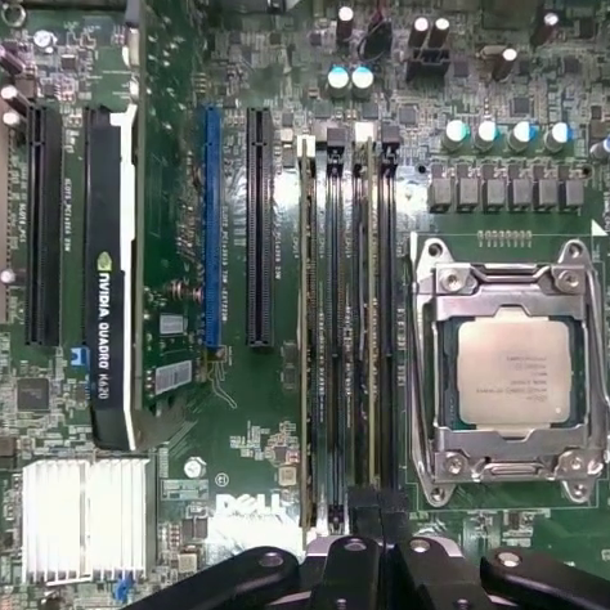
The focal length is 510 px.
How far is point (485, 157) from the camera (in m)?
0.202
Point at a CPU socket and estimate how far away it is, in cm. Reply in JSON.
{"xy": [508, 402], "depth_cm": 19.1}
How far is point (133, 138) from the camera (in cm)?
12.9
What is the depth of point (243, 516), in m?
0.194
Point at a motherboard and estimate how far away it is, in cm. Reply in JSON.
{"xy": [279, 256], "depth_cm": 19.7}
